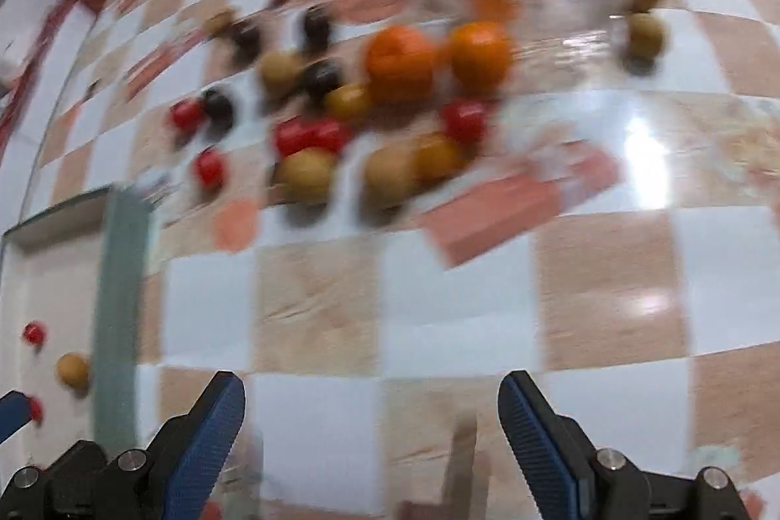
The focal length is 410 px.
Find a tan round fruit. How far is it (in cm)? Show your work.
Location: (305, 174)
Edge pixels: (299, 202), (311, 147)
Span in pixels = sqrt((311 - 299)**2 + (202 - 147)**2) = 56 px
True span ~ 2.5 cm
Distance from the camera = focal length * true span / span in pixels = 410 * 2.5 / 56 = 18.3 cm
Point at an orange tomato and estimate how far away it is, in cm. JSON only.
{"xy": [480, 47], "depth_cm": 15.2}
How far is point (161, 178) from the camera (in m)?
0.240
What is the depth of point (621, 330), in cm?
13.6
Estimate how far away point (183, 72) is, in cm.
26.2
